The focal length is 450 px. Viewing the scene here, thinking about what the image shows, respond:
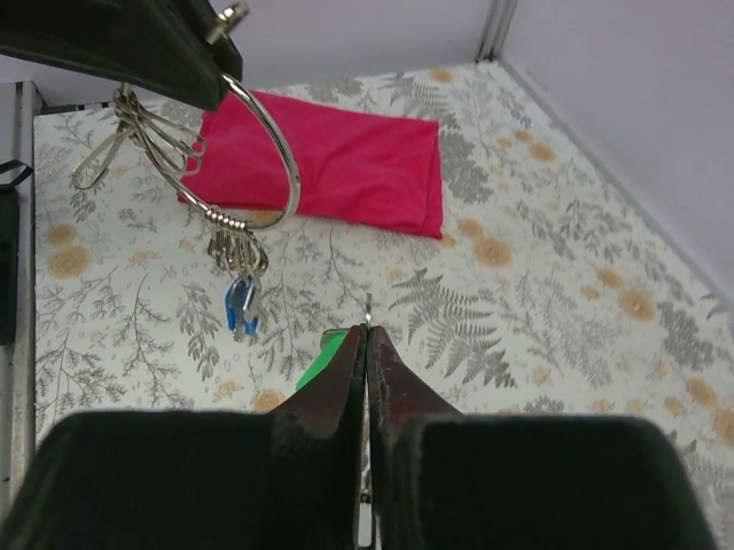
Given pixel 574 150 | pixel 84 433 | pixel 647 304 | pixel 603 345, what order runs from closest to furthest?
pixel 84 433 → pixel 603 345 → pixel 647 304 → pixel 574 150

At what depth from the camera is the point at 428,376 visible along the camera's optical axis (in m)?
0.425

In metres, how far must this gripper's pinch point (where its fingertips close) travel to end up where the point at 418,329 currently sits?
0.308

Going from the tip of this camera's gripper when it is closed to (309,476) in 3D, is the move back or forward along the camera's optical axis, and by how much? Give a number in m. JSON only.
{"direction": "back", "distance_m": 0.108}

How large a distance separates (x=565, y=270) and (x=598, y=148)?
26.1cm

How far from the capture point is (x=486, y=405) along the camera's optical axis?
41.5 cm

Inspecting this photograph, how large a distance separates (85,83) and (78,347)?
1.362 ft

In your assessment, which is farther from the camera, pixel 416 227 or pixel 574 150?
pixel 574 150

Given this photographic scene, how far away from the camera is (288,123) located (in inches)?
22.64

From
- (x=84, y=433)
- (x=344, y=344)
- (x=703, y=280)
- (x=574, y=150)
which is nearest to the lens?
(x=84, y=433)

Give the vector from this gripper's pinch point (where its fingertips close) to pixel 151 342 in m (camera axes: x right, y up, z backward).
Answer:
(-0.201, -0.038, -0.262)

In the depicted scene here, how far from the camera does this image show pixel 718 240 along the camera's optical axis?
0.541 metres

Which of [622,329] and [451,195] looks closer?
[622,329]

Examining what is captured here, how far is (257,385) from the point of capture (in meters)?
0.400

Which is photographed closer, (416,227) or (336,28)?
(416,227)

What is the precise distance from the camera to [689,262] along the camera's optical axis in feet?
1.817

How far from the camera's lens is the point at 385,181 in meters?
0.534

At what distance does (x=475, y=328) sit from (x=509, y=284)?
0.245 ft

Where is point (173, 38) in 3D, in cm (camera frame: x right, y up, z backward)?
(-6.1, 7.5, -13.8)

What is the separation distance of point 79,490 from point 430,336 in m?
0.428

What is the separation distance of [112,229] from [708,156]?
2.251 ft

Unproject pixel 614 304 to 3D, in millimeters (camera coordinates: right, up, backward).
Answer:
(273, -27, -501)

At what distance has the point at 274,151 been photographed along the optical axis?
1.744 feet

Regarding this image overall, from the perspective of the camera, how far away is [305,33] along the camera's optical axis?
68.1 centimetres

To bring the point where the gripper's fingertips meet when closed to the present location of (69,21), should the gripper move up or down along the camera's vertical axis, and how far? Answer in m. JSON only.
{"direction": "up", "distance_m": 0.101}

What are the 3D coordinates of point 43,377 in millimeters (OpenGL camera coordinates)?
(-282, -84, -381)

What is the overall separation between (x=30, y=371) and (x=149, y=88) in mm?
348
